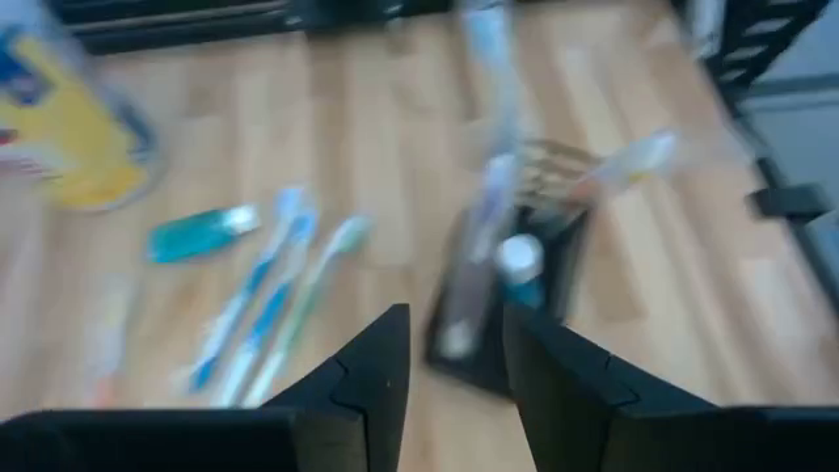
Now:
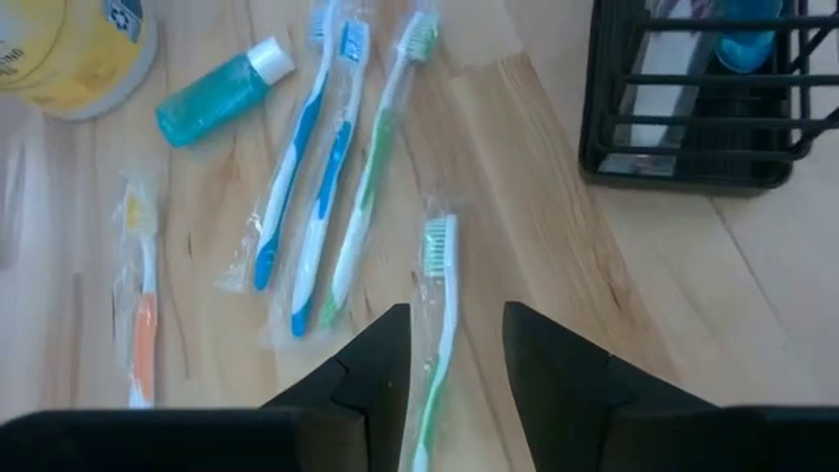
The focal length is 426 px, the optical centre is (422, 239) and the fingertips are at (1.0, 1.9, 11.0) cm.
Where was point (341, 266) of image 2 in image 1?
[259, 390]
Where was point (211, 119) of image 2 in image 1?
[189, 250]
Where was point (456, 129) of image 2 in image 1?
[356, 309]
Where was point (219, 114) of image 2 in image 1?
[196, 248]
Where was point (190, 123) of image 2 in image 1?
[171, 248]
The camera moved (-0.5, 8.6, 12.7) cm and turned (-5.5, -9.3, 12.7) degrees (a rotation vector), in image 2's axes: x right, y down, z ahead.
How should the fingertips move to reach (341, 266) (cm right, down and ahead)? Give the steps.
Match in image 1: (259, 390)
Lens distortion: small
Without the rotation = (259, 390) rotated by (5.5, 9.3, -12.7) degrees = (367, 363)
Shift in y = 363 - 266 = 97 px
Pixels from centre = 363 - 239 = 124 px
Depth = (focal length · move down - pixels from centre · move ahead) / shift = (426 · 8.6 - 124 · 12.7) / 97 = (3663.6 - 1574.8) / 97 = 2088.8 / 97 = 21.5 cm
Right of the camera = (x - centre x) · depth / focal length = (341 - 422) · 21.5 / 426 = -4.1 cm
Down from the camera = (y - centre y) · depth / focal length = (266 - 239) · 21.5 / 426 = 1.4 cm
Offset = (right, down, depth) - fingertips = (-4.1, 1.4, 21.5) - (1.0, 1.9, 11.0) = (-5.1, -0.5, 10.5) cm
If I closed now, would that point be between the fingertips? no
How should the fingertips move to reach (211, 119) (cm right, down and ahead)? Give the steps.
Match in image 1: (189, 250)
Lens distortion: small
Without the rotation = (189, 250) rotated by (5.5, 9.3, -12.7) degrees = (275, 250)
Shift in y = 250 - 119 = 131 px
Pixels from centre = 250 - 239 = 11 px
Depth = (focal length · move down - pixels from centre · move ahead) / shift = (426 · 8.6 - 11 · 12.7) / 131 = (3663.6 - 139.7) / 131 = 3523.9 / 131 = 26.9 cm
Right of the camera = (x - centre x) · depth / focal length = (211 - 422) · 26.9 / 426 = -13.3 cm
Down from the camera = (y - centre y) · depth / focal length = (119 - 239) · 26.9 / 426 = -7.6 cm
Offset = (right, down, depth) - fingertips = (-13.3, -7.6, 26.9) - (1.0, 1.9, 11.0) = (-14.3, -9.5, 15.9) cm
If I closed now, would that point be between the fingertips? no
